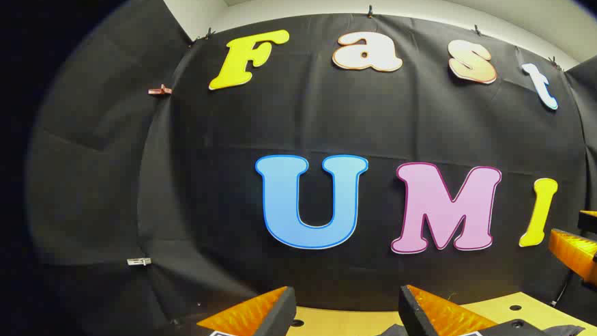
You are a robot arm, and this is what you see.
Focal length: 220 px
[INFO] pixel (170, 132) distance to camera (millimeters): 761
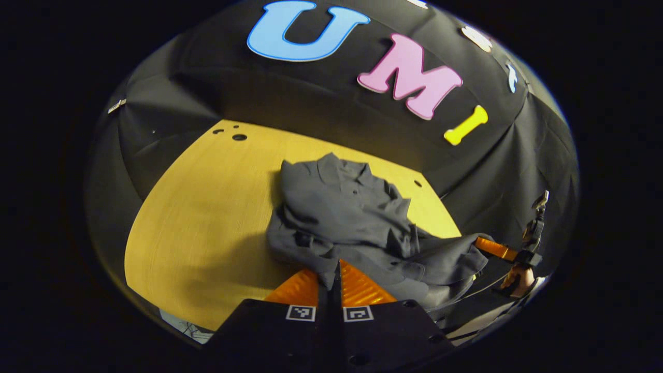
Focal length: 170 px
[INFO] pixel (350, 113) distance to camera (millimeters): 539
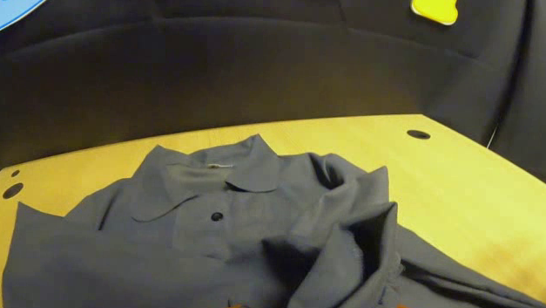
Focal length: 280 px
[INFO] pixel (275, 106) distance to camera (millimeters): 544
